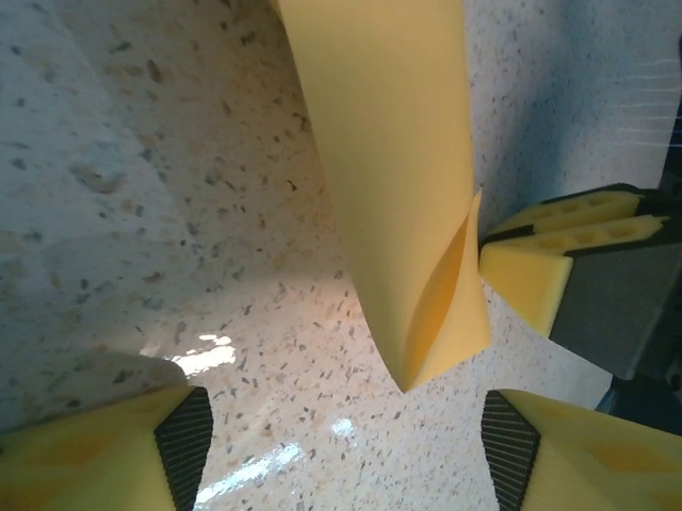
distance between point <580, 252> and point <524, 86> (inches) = 3
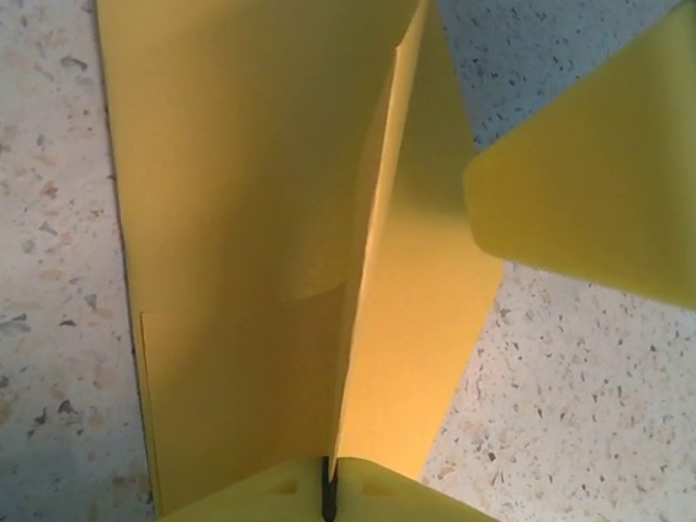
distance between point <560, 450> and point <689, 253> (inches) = 4
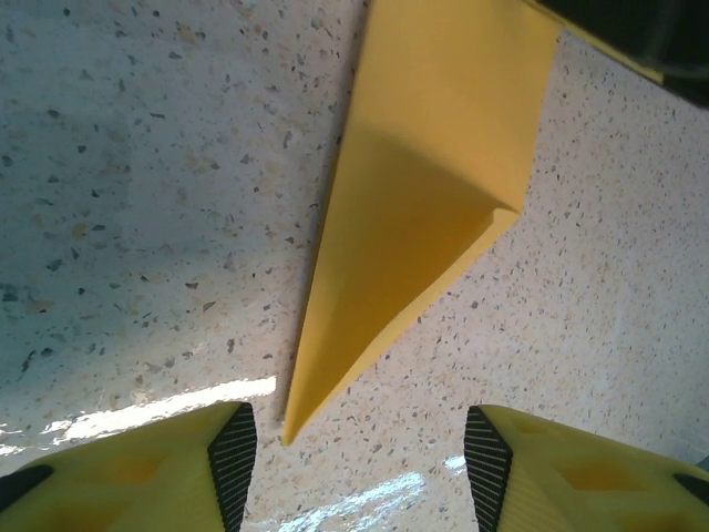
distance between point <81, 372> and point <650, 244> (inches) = 12
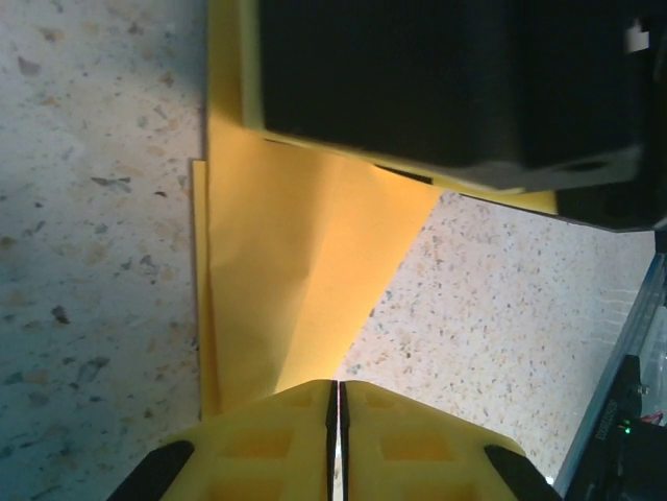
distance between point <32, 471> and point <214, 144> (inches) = 3
